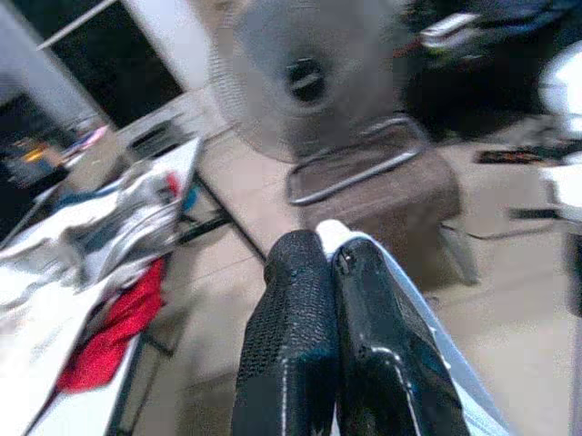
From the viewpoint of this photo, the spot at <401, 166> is 0.941 meters away.
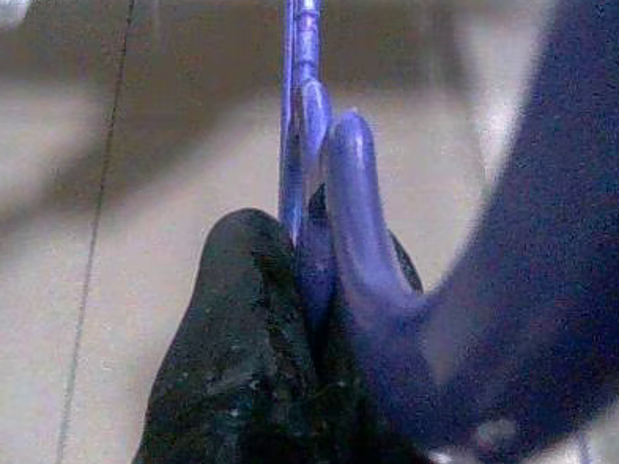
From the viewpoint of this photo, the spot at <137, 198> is 0.821 meters away.
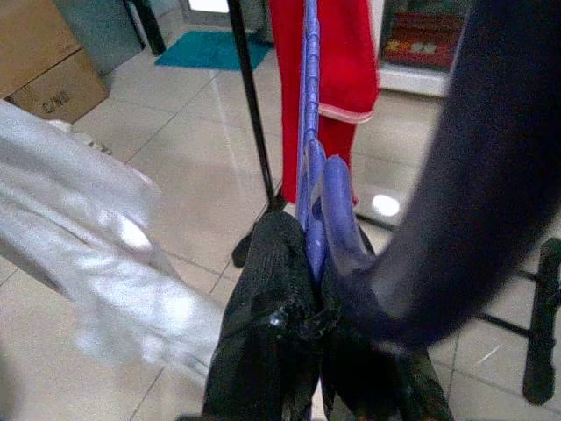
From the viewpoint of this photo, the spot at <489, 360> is 0.681 meters away.
